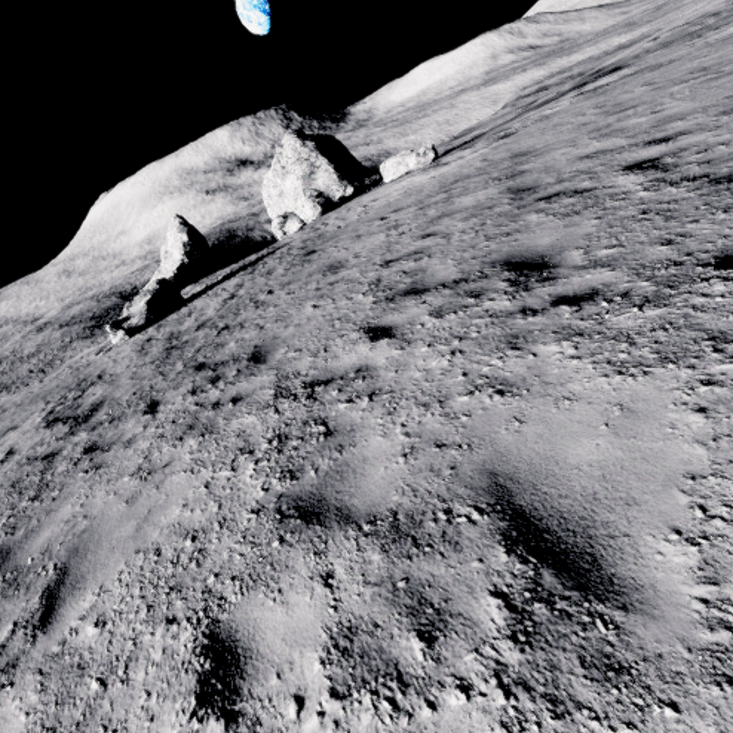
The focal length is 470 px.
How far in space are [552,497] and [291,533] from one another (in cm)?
179

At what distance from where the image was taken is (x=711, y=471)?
2.30m

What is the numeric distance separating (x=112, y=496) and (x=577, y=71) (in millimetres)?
89842

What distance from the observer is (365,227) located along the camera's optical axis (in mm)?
14018

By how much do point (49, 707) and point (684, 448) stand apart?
4150 mm

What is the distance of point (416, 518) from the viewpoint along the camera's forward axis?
290cm

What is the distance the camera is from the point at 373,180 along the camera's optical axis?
1306 inches

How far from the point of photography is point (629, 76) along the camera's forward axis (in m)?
15.6

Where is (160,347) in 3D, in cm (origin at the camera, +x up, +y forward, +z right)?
(43, 1239, -525)

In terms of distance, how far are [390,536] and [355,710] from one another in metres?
0.98

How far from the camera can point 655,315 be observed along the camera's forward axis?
12.1ft

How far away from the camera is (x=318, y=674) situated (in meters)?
2.29

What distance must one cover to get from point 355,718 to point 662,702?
1.26m

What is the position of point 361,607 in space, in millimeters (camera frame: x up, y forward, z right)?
(-1331, 2518, -28)

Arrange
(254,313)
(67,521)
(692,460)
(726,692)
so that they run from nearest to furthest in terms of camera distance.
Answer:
(726,692) → (692,460) → (67,521) → (254,313)

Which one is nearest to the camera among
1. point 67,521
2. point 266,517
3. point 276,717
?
point 276,717

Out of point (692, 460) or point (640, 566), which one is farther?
point (692, 460)

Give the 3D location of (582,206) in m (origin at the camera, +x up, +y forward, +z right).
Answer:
(2.19, 6.71, 3.01)

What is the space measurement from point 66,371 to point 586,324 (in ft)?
62.8

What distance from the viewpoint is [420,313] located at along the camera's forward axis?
233 inches

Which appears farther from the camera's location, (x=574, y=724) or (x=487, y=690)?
(x=487, y=690)

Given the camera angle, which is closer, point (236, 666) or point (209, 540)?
point (236, 666)

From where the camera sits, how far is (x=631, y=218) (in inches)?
219
